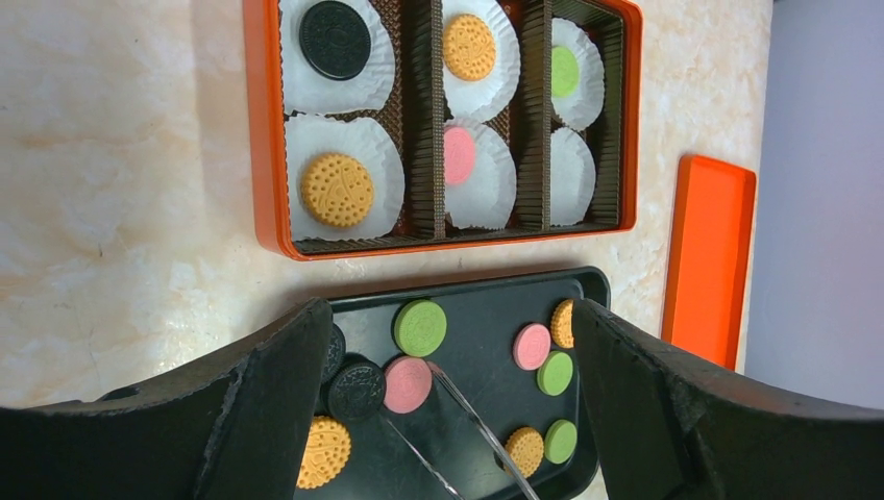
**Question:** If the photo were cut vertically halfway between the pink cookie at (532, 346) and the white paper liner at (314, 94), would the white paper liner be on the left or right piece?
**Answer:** left

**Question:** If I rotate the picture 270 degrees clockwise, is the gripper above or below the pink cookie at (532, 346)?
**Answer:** below

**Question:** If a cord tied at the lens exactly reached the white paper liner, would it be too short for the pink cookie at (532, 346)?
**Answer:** yes

